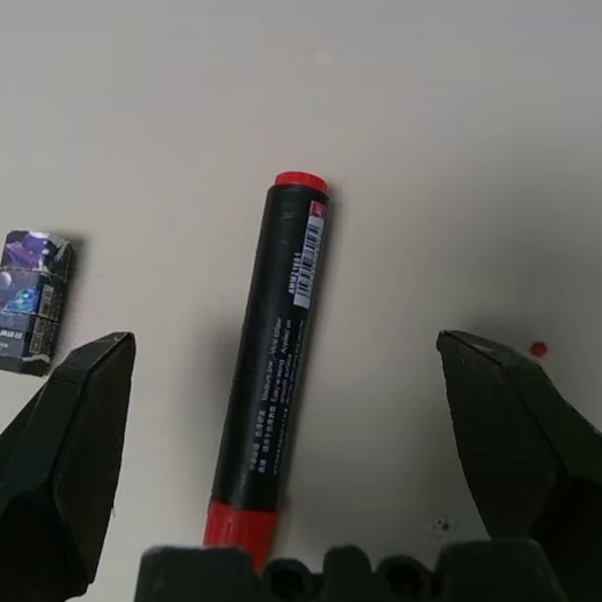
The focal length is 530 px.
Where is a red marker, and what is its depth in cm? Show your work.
Position in the image: (273, 363)
Edge pixels: (238, 362), (303, 374)
Size in pixels = sqrt((303 - 238)^2 + (374 - 362)^2) = 66 px
True size ≈ 1.8 cm
Depth = focal length * true size / size in pixels = 530 * 1.8 / 66 = 14.5 cm
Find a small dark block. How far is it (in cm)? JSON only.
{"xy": [27, 301], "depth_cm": 15.8}
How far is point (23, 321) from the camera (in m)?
0.157
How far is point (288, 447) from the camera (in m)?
0.150
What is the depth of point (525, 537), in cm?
8.4
